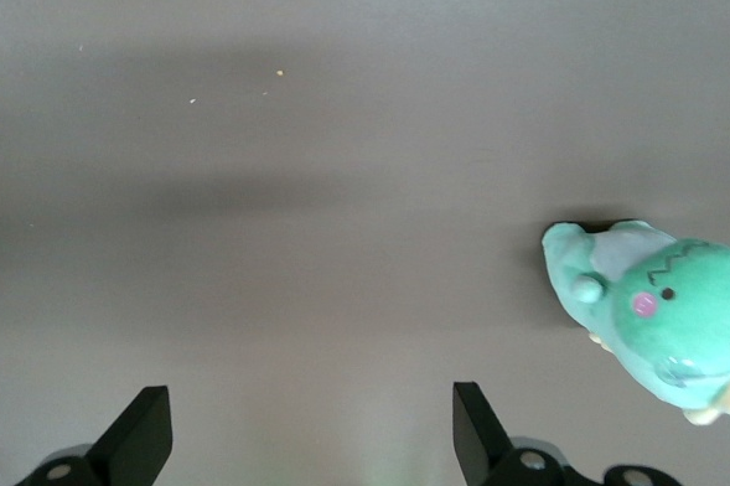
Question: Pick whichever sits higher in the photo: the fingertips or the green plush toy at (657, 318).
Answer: the green plush toy at (657, 318)

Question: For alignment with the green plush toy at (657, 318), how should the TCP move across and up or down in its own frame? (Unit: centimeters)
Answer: 22.8 cm to the right, 2.8 cm down

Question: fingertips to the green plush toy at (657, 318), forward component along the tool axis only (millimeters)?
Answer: 159 mm

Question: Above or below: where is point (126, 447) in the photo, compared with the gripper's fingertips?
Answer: below

